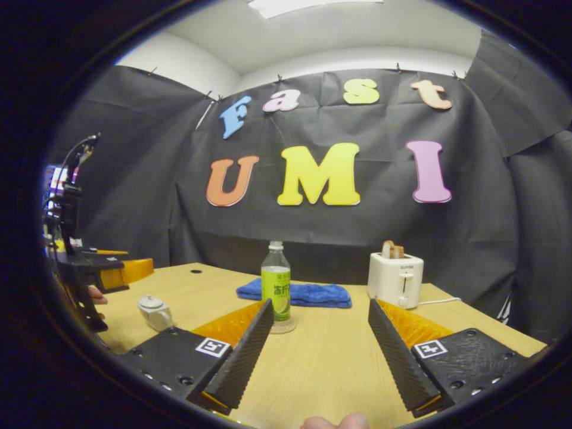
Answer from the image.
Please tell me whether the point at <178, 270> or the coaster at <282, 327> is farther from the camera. the point at <178, 270>
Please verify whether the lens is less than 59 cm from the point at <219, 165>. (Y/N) N
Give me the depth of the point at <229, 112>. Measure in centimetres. 129 cm
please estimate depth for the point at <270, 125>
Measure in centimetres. 103 cm
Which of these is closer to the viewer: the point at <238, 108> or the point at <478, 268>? the point at <478, 268>
